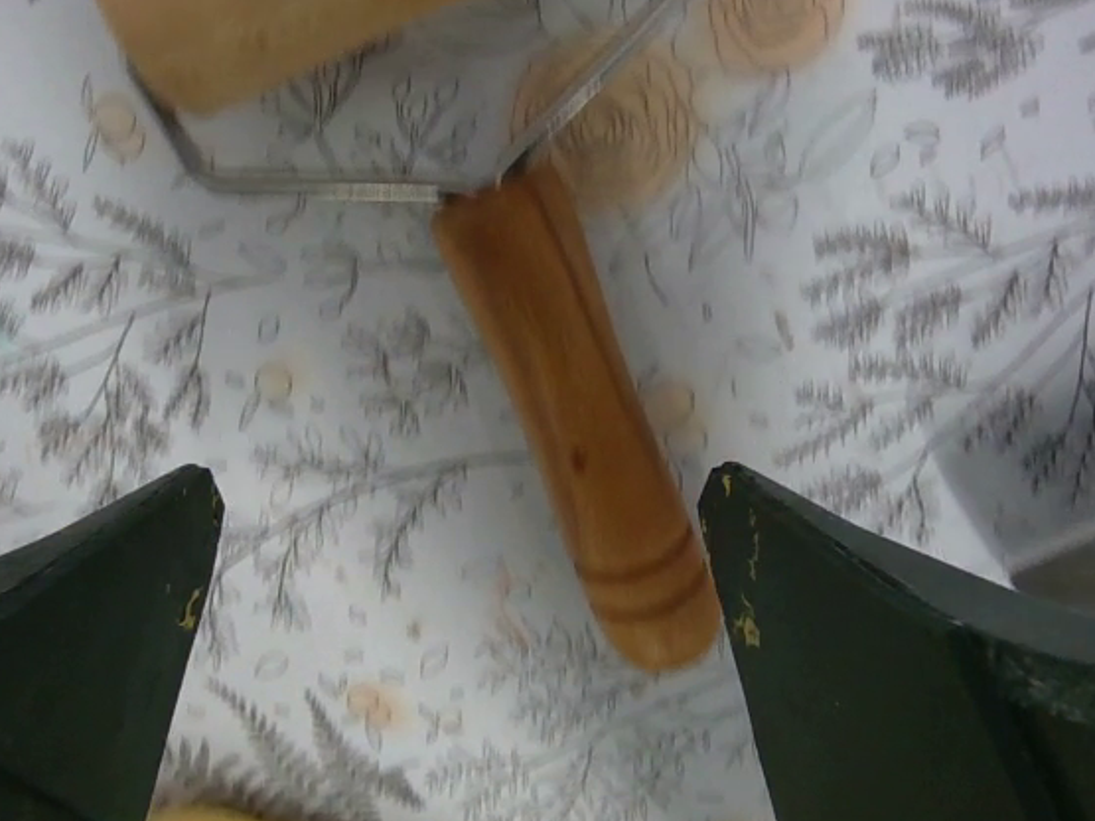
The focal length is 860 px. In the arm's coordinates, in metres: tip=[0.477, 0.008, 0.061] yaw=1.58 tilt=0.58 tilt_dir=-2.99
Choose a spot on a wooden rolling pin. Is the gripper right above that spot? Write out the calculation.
Wooden rolling pin: pixel (577, 429)
Spot straight below the gripper: (484, 387)
Error right in the picture ≈ 0.021 m
Error up in the picture ≈ 0.000 m
Picture right, in the arm's axes = (cos(yaw), sin(yaw)) = (cos(1.58), sin(1.58)) = (-0.009, 1.000)
Picture up, in the arm's axes = (-sin(yaw), cos(yaw)) = (-1.000, -0.009)
Move = error right · picture right + error up · picture up = 0.021 · (-0.009, 1.000) + 0.000 · (-1.000, -0.009) = (0.000, 0.021) m
Target = tip + move = (0.477, 0.008) + (0.000, 0.021) = (0.477, 0.029) m
Length of the move = √(0.000² + 0.021²) = 0.021 m
Lined up (within 0.02 m)? 0.021 ≥ 0.02, so no
